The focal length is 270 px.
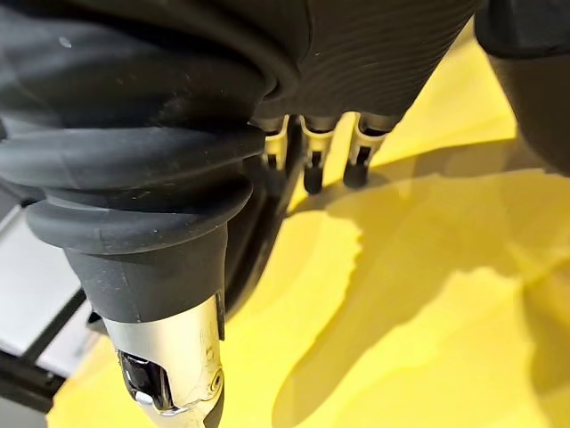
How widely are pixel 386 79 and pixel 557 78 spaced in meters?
0.056

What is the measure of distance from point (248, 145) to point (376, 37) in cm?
4.1

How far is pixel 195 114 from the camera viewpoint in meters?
0.049

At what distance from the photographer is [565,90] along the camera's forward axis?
0.083m

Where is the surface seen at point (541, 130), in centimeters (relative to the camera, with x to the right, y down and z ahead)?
(9.8, -3.5, 9.9)

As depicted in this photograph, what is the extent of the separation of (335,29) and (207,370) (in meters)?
0.096

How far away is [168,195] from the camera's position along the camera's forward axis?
0.050m

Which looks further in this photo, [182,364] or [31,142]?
[182,364]

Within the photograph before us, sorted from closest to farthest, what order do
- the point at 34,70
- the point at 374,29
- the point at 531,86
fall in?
the point at 34,70 < the point at 374,29 < the point at 531,86

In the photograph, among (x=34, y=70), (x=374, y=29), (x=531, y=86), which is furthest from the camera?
(x=531, y=86)

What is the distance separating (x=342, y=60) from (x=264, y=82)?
0.025 m

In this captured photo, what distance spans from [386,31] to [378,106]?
1.26 inches

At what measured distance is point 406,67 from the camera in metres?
0.076

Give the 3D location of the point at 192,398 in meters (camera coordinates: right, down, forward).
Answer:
(-0.026, 0.052, 0.081)

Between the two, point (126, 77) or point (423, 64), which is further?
point (423, 64)

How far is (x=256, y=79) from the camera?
57 mm

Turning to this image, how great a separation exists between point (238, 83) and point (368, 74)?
0.144 feet

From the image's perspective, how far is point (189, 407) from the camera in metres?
0.082

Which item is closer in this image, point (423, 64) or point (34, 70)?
point (34, 70)

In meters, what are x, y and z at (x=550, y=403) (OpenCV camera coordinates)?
(0.084, 0.055, 0.080)

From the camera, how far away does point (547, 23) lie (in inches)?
3.11

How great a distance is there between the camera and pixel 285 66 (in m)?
0.061

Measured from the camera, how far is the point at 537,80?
0.087 meters
